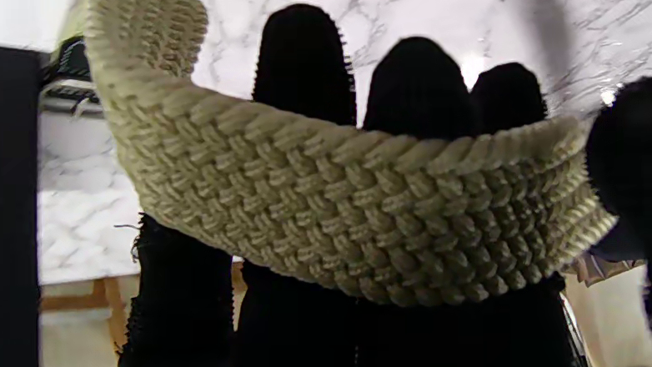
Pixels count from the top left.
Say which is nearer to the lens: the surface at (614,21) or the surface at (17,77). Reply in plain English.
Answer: Depth-wise, of the surface at (614,21) and the surface at (17,77), the nearer is the surface at (17,77).
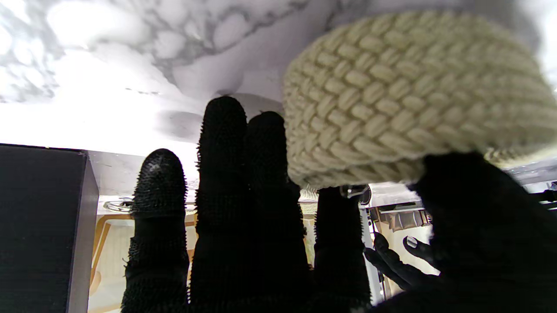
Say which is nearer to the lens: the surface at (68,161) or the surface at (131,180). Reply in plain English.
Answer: Depth-wise, of the surface at (68,161) and the surface at (131,180), the nearer is the surface at (68,161).
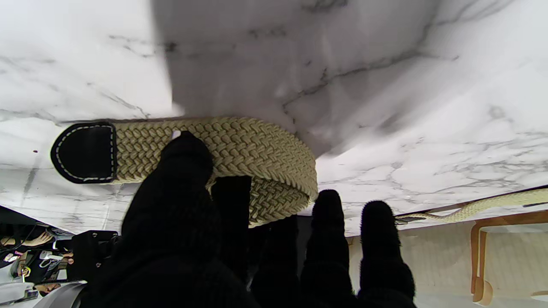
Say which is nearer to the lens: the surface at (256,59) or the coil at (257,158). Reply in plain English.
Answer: Depth-wise, of the surface at (256,59) and the coil at (257,158), the nearer is the surface at (256,59).
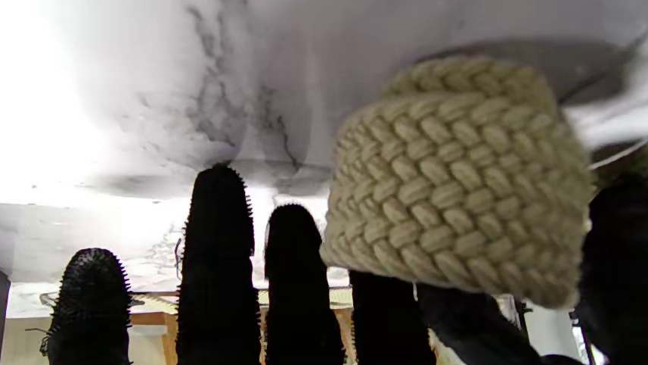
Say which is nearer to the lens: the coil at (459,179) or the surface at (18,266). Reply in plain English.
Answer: Depth-wise, of the coil at (459,179) and the surface at (18,266), the nearer is the coil at (459,179).
